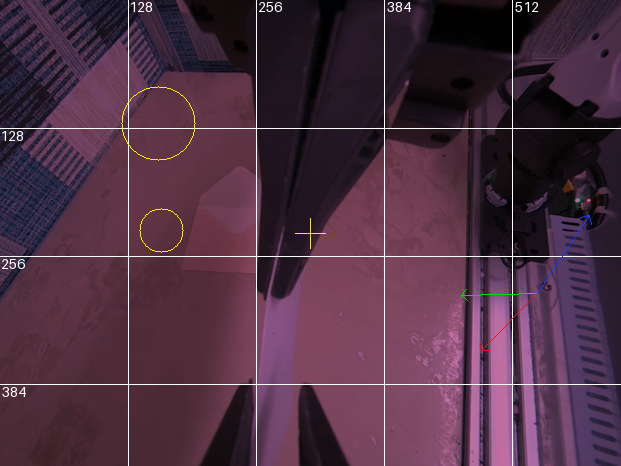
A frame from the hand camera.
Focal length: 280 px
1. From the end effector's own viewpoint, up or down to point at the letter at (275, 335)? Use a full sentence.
Judging by the wrist camera, the tool tip reaches alignment with the letter at (275, 335) by moving up.
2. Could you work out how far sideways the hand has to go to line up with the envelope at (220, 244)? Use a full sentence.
Taken left-right from the claw, the envelope at (220, 244) is located 82 mm left.
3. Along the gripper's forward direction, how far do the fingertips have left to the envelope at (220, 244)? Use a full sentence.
Looking down the gripper's axis, the fingertips are behind the envelope at (220, 244) by 341 mm.
